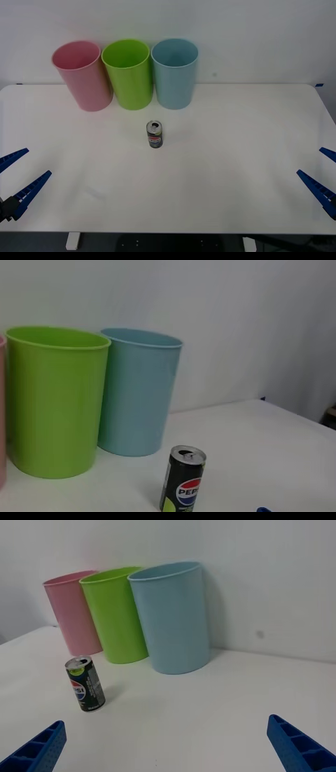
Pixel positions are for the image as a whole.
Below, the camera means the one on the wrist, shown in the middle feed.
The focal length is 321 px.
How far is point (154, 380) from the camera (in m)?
0.546
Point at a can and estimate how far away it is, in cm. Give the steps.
Pixel: (182, 482)
Edge pixels: (164, 479), (199, 486)
Size in the image = sqrt((199 - 164)**2 + (486 - 479)**2) = 36 px
Actual size ~ 4.8 cm
Distance = focal length * actual size / size in the image = 321 * 4.8 / 36 = 42.8 cm
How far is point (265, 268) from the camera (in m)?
0.808
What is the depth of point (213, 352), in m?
0.843
